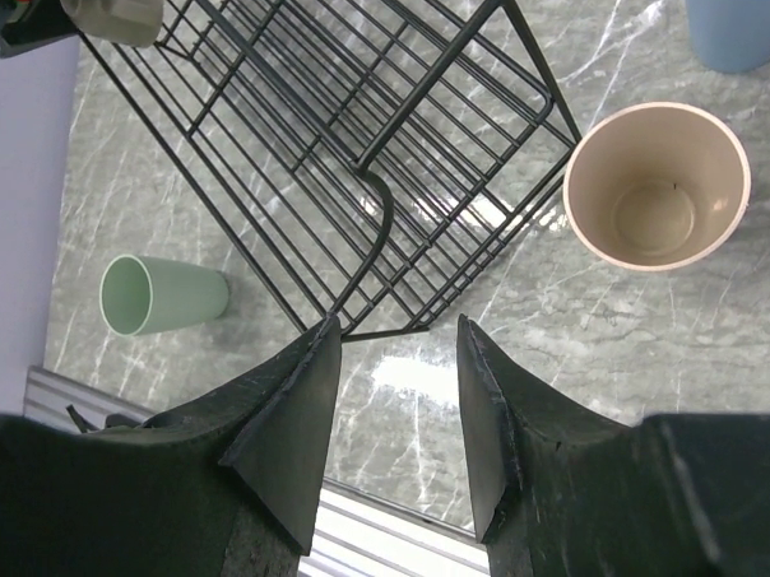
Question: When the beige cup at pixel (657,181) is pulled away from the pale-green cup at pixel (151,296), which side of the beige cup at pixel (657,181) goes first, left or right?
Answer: right

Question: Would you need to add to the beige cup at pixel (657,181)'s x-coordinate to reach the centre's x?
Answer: no

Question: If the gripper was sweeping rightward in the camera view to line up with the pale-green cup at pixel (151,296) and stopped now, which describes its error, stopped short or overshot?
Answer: overshot

